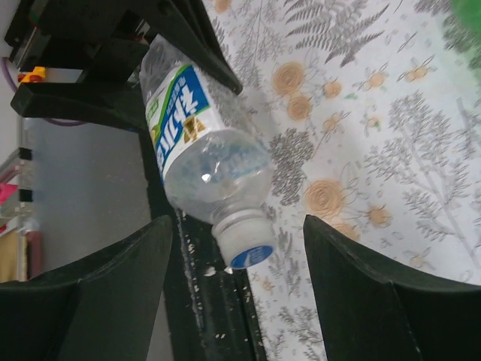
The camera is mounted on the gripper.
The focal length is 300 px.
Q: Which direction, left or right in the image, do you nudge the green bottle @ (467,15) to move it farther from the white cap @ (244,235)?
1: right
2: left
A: 1
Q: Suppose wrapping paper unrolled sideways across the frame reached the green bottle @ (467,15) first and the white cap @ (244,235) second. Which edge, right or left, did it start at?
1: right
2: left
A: 1
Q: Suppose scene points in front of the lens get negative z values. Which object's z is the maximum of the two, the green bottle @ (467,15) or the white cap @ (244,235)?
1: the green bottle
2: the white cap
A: 2
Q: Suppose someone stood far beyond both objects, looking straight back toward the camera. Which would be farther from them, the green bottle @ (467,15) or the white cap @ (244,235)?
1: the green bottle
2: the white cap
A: 2
